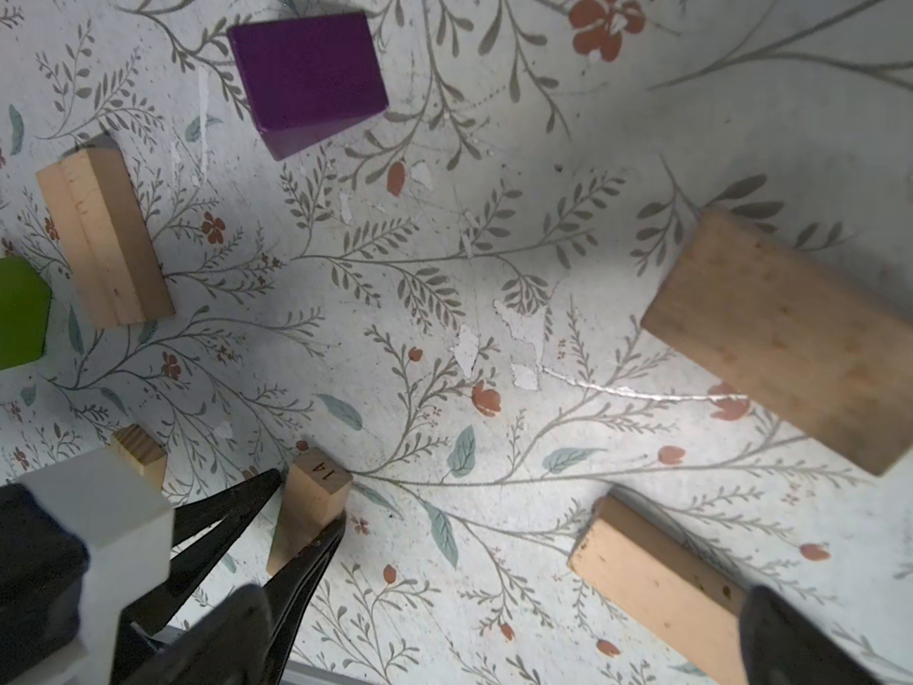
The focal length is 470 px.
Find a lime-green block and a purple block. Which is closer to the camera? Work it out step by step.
Lime-green block: pixel (1, 314), depth ≈ 27.0 cm
Purple block: pixel (307, 76), depth ≈ 14.9 cm
Comparison: 14.9 < 27.0
Closer: purple block
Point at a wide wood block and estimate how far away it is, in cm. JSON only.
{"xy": [805, 339], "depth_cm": 10.2}
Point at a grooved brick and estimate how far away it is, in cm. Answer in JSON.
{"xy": [103, 237], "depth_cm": 22.2}
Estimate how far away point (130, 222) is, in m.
0.224
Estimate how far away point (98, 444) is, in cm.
31.4
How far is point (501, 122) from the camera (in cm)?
14.5
